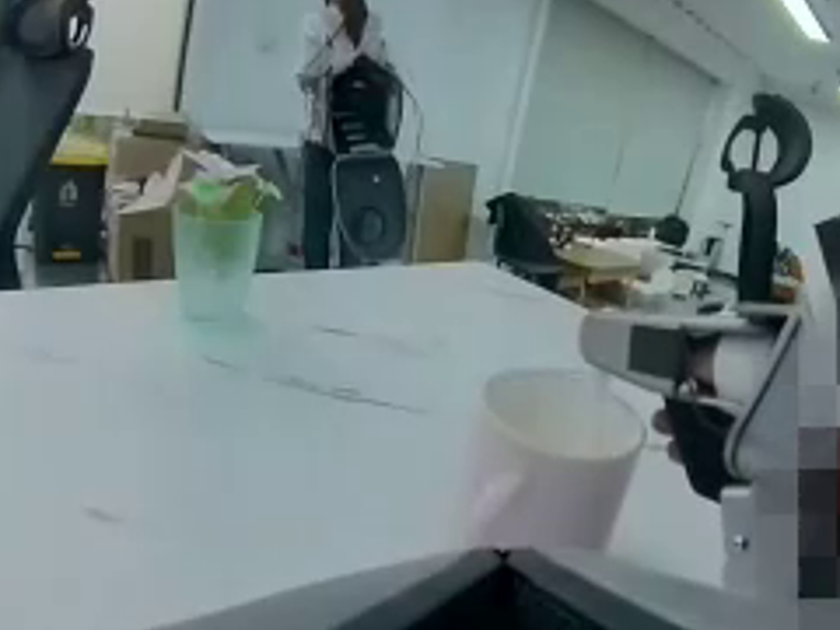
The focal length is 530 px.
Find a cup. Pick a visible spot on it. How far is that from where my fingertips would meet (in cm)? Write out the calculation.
Where the fingertips would meet: pixel (520, 523), depth: about 11.0 cm
Cup: pixel (551, 463), depth: about 21.0 cm
Forward = object depth - fingertip depth = 21.0 - 11.0 = 10.0 cm
Right of the fingertips: about 2.0 cm
Down from the fingertips: about 2.2 cm
Distance = sqrt(forward^2 + right^2 + down^2) = sqrt(10.0^2 + 2.0^2 + 2.2^2) = 10.4 cm
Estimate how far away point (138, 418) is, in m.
0.288
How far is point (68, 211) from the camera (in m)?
2.135
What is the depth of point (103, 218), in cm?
225.7
